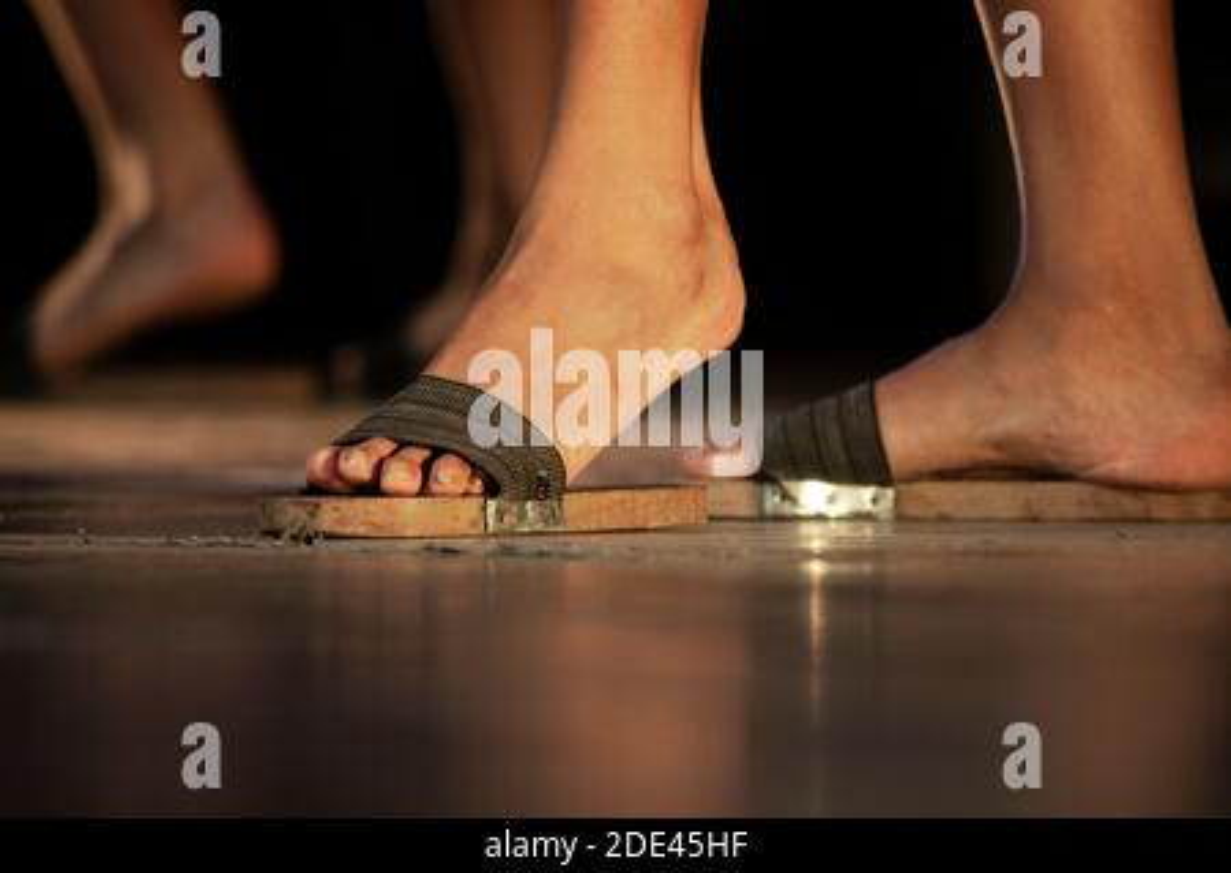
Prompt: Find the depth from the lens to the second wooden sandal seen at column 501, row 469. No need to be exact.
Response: About 232 centimetres.

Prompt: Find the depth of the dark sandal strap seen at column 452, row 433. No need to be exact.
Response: About 234 centimetres.

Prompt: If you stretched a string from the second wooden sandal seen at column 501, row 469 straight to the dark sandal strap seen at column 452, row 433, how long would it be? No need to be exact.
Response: Straight line: 4 centimetres.

